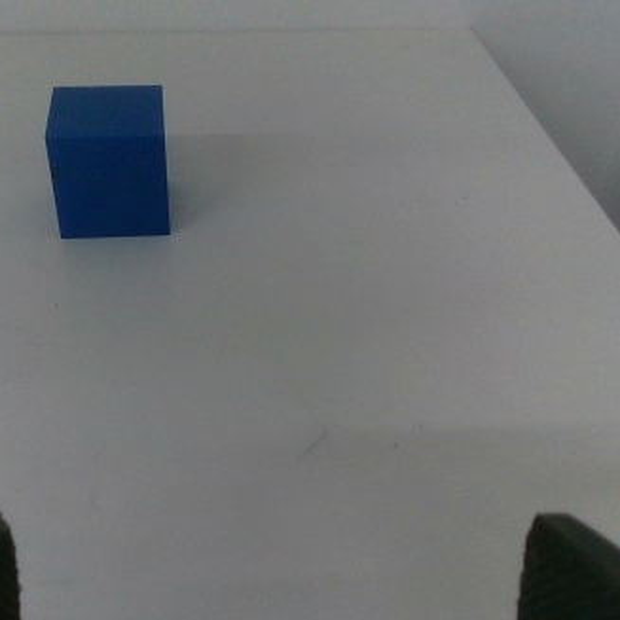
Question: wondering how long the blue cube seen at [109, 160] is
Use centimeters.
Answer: 7.1 cm.

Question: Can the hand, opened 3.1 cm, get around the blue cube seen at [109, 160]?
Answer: No.

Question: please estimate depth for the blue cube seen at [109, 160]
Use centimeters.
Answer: 36.9 cm.

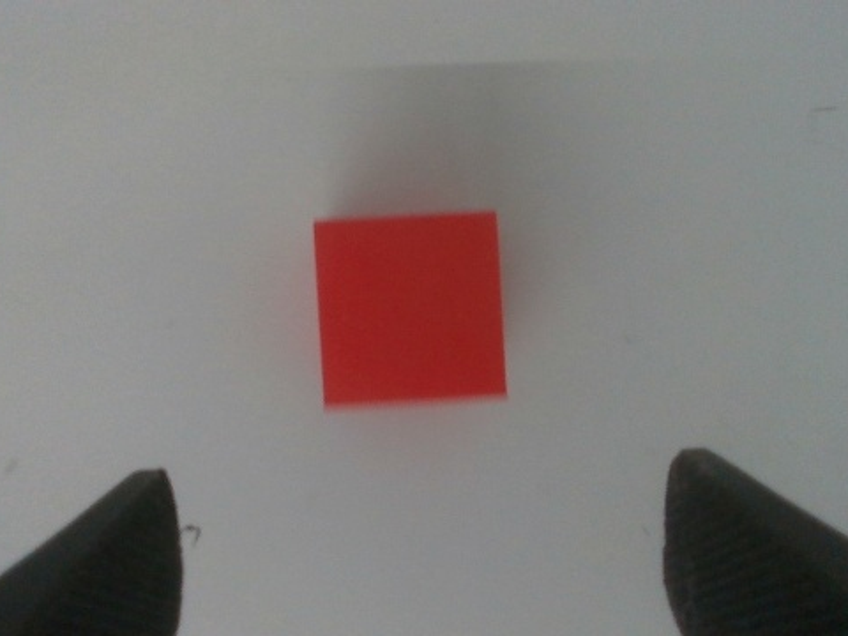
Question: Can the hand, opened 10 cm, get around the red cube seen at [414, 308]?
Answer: Yes.

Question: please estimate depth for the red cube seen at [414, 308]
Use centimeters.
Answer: 20.7 cm.

